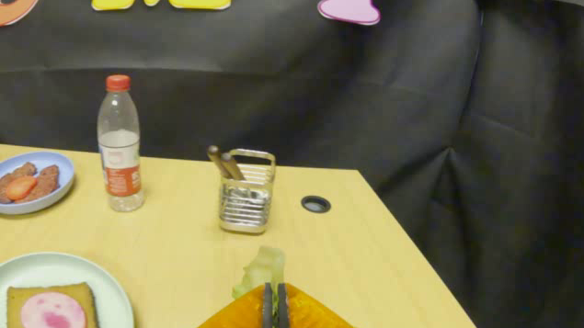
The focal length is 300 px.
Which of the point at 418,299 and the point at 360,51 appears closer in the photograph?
the point at 418,299

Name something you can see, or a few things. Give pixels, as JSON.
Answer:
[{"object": "wire holder", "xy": [248, 193]}, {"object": "pale leafy greens", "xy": [263, 269]}, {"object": "pink round slice", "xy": [53, 318]}, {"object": "water bottle", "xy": [120, 146]}]

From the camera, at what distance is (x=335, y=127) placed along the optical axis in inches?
31.75

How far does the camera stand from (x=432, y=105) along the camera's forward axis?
77.4 centimetres

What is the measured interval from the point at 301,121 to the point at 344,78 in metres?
0.177

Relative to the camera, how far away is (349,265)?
0.397m

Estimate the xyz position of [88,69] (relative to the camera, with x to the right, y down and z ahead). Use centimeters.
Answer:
(-50.2, -26.6, 56.7)

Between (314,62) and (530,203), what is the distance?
697 mm

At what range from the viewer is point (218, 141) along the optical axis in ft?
2.464

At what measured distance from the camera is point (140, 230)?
38.5 cm

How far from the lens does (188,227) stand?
0.422 metres

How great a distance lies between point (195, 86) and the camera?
0.668 metres

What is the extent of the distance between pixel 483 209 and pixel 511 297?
311 millimetres

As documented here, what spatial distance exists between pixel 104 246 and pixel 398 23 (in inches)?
34.09

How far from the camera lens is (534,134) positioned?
544 millimetres

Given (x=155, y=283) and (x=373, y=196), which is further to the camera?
(x=373, y=196)

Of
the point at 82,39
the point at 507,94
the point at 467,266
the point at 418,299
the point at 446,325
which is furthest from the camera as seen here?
the point at 467,266

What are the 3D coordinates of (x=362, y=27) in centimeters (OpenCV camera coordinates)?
(18.7, -40.9, 68.1)
